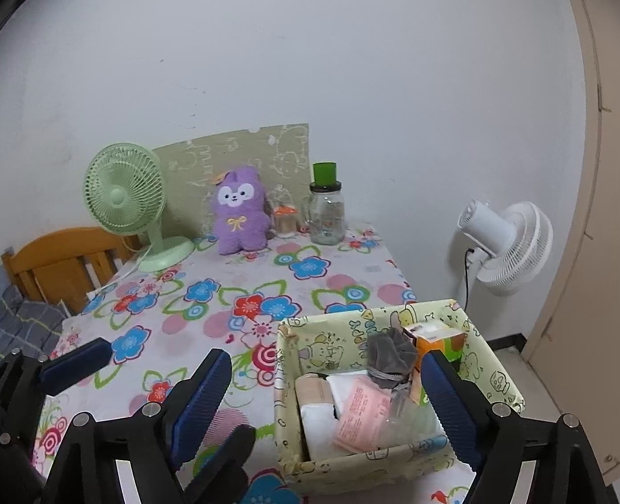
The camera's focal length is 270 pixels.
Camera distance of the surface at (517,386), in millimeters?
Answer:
Approx. 880 mm
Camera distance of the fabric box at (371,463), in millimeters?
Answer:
Approx. 129 mm
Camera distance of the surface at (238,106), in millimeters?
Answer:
Approx. 616 mm
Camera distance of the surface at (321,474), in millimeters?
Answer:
Approx. 126 mm
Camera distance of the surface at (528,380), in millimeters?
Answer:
Approx. 889 mm
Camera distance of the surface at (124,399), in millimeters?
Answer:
Approx. 272 mm
